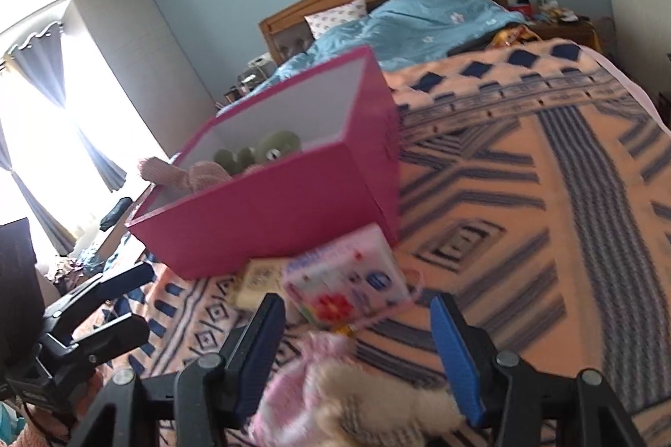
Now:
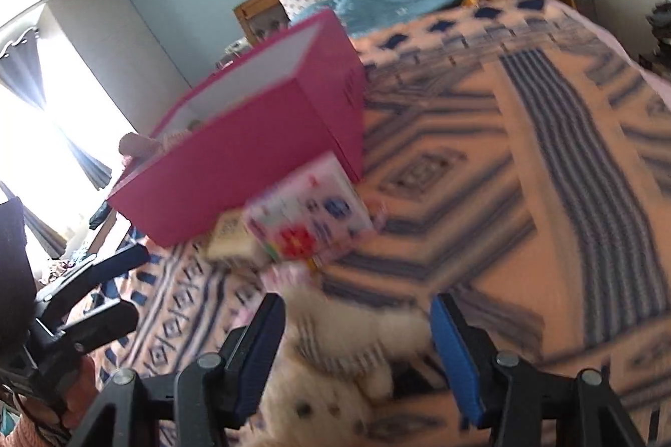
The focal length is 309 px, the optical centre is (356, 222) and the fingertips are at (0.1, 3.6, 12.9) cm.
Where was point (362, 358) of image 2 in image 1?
[401, 435]
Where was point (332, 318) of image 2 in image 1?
[374, 397]
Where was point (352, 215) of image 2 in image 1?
[392, 287]
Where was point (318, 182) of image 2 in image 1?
[362, 257]
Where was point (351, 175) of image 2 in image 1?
[390, 241]
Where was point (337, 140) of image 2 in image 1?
[378, 204]
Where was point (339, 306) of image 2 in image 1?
[382, 385]
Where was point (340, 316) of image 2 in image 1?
[382, 395]
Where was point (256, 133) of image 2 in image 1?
[297, 192]
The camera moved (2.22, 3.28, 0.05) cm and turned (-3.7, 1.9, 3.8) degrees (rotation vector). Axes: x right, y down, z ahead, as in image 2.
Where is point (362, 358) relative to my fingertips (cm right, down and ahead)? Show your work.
Match in image 1: (401, 435)
Lens distortion: too large to triangulate
Depth by eye ≈ 13.1 cm
Right of the camera ≈ 0.3 cm
Down from the camera ≈ 6.2 cm
Offset = (right, down, depth) - fingertips = (0.3, 6.2, 13.1) - (0.1, 3.6, 12.9) = (0.2, 2.6, 0.2) cm
Is that point where the fingertips would close? no
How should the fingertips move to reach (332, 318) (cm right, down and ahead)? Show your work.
Match in image 1: (374, 397)
Lens distortion: too large to triangulate
Depth by eye ≈ 14.3 cm
Right of the camera ≈ -1.2 cm
Down from the camera ≈ 4.6 cm
Offset = (right, down, depth) - fingertips = (-1.2, 4.6, 14.3) - (0.1, 3.6, 12.9) = (-1.3, 1.0, 1.4) cm
Is that point where the fingertips would close? maybe
